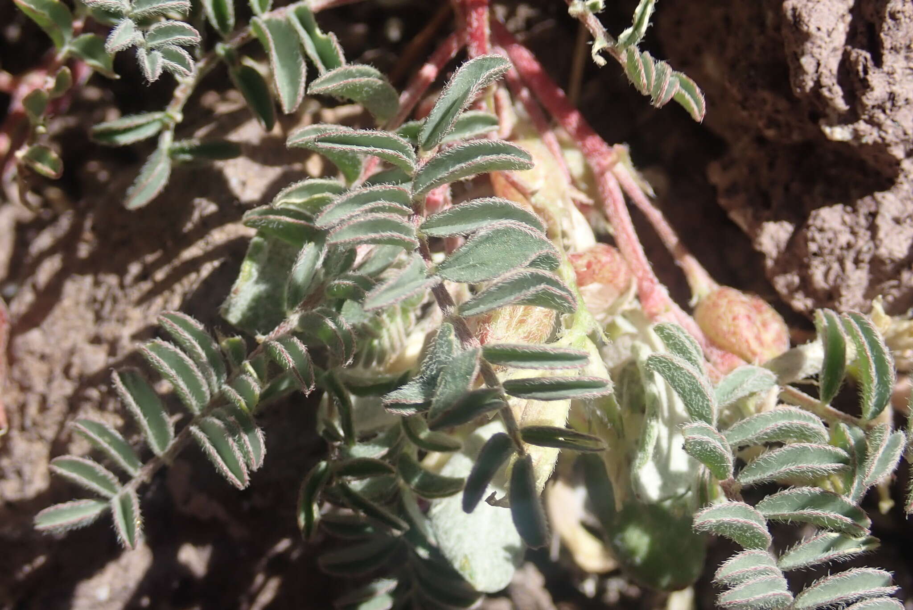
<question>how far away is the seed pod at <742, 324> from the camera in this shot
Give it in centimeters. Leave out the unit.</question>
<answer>9.7</answer>
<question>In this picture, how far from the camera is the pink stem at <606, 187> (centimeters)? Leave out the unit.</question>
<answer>10.4</answer>
